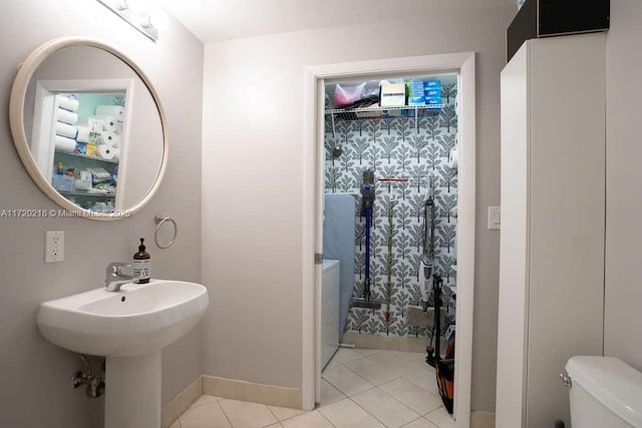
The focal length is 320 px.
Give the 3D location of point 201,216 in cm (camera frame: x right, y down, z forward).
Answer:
(-81, 1, 213)

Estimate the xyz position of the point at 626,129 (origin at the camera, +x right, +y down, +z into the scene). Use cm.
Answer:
(102, -28, 105)

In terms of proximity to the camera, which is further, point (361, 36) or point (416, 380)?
point (416, 380)

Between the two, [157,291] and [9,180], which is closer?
[9,180]

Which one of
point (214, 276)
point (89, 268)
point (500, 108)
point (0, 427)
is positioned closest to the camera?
point (0, 427)

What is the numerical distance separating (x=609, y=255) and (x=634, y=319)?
0.23m

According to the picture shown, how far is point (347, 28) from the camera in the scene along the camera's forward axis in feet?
6.31

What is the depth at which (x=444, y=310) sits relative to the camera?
2.83m

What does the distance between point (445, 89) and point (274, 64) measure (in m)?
1.64

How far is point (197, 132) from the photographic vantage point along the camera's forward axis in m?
2.08

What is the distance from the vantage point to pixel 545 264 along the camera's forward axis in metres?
1.19

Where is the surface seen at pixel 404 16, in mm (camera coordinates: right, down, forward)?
(484, -1142, 1828)

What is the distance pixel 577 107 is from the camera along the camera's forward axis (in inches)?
46.2

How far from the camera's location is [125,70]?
1.53m

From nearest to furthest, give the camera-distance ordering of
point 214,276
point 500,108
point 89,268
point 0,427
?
point 0,427
point 89,268
point 500,108
point 214,276

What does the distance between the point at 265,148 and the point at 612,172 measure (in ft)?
5.50

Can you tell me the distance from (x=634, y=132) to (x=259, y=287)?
6.19ft

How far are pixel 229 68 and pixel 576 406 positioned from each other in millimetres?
2385

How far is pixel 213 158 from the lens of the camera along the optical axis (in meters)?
2.12

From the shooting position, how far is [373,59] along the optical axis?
1.89 m

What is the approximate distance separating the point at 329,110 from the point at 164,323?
7.17 feet

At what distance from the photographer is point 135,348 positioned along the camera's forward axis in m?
1.10
